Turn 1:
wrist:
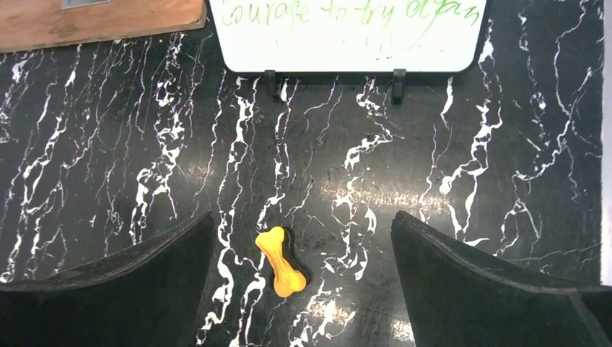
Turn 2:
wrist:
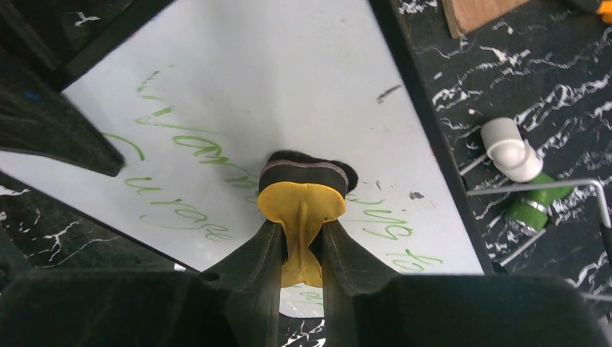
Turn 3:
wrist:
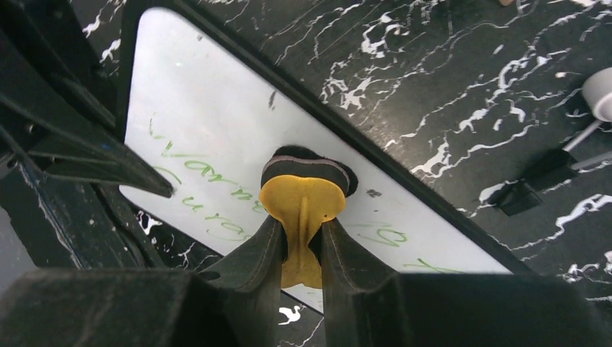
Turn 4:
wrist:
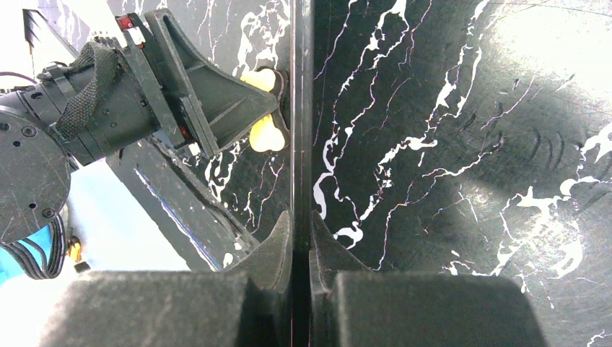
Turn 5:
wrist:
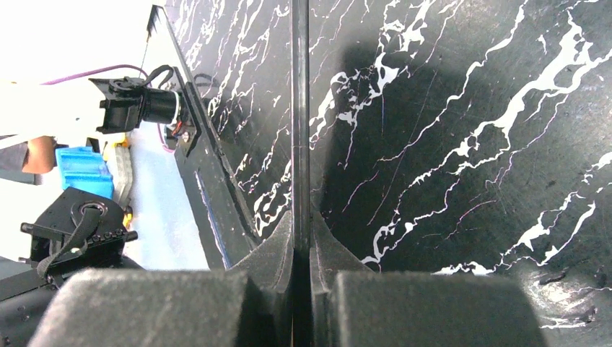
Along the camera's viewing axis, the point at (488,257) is 0.198 m out.
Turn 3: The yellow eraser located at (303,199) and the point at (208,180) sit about 0.082 m from each other.
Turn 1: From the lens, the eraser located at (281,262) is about 0.339 m away.
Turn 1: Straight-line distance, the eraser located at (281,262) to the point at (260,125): 0.175 m.
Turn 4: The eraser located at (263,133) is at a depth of 0.289 m.
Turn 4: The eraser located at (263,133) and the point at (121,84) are 0.121 m apart.
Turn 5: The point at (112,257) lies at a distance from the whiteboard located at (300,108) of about 0.301 m.
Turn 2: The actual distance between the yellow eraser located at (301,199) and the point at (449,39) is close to 0.281 m.
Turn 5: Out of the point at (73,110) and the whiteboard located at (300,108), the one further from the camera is the point at (73,110).
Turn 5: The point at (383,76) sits 0.259 m from the camera.
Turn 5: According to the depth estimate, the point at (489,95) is 0.198 m from the camera.
